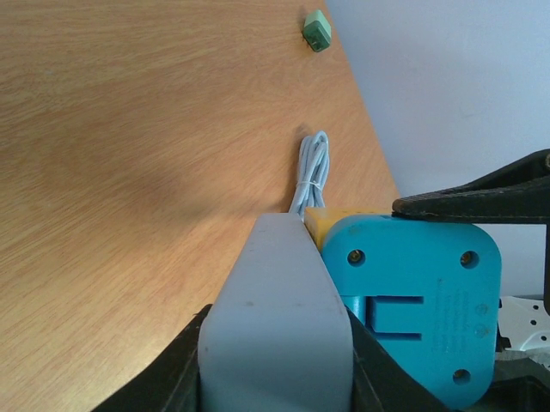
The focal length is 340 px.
### What's the distance from my viewpoint to the pale grey plug at pixel (318, 32), in cm? Just the number.
48.2

### Distance from the blue socket at pixel (412, 305) to the pale grey plug at pixel (318, 32), in cm? Just the number.
46.7

### quick check: the blue socket at pixel (412, 305) or the surface at (175, 365) closer to cam?
surface at (175, 365)

### How far away does the surface at (375, 106) sit from the point where this was shot, in cm? Just the number.
68.6

### The surface at (338, 245) — depth, in cm? Just the number.
10.8

### Which is further into the scene, the surface at (482, 126) or the surface at (295, 204)?
surface at (482, 126)

